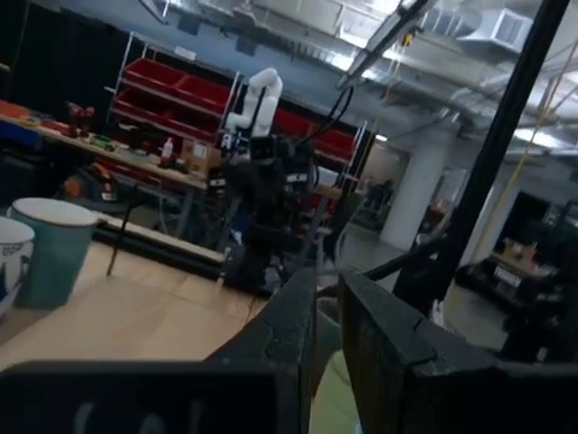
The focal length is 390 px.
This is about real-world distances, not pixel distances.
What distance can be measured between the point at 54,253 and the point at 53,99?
3.585 m

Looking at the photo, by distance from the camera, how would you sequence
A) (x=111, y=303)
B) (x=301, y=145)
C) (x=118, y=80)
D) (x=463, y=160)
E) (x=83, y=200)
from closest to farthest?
(x=111, y=303), (x=301, y=145), (x=83, y=200), (x=118, y=80), (x=463, y=160)

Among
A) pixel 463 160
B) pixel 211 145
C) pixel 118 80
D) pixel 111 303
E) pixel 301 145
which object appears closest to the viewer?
pixel 111 303

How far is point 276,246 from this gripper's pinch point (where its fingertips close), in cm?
66.3

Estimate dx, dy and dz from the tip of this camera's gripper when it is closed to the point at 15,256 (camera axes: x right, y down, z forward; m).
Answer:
(-0.288, 0.019, 0.284)

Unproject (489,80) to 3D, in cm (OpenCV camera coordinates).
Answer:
(214.3, -146.1, 411.9)

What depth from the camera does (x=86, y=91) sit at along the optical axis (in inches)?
136.09

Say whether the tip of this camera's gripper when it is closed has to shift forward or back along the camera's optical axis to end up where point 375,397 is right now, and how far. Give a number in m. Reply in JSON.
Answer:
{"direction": "back", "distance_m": 0.035}

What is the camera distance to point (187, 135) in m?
3.622

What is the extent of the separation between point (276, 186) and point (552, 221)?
468.0 cm

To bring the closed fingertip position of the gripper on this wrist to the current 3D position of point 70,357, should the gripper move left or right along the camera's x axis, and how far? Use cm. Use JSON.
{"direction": "left", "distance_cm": 20.8}

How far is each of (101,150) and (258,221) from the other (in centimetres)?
226.3

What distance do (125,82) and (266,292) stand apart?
3.426 m

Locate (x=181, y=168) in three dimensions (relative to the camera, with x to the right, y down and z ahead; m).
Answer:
(-0.810, -0.366, 2.946)

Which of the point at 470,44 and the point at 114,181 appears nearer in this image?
the point at 114,181

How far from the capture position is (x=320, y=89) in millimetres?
4574

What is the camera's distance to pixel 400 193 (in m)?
4.752

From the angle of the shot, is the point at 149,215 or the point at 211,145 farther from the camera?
the point at 149,215

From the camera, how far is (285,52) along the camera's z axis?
4499 mm

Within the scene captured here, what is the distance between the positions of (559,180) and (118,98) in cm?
470.5

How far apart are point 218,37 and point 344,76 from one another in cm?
151.0

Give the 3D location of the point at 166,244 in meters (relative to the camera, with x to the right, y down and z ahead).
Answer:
(-0.255, 0.057, 0.816)

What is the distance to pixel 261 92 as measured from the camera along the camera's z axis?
2.524 metres

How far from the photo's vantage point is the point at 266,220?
74.1cm

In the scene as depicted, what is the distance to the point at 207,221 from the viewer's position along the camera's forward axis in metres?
3.469

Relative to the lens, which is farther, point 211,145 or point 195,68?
point 195,68

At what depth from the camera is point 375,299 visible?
0.083 metres
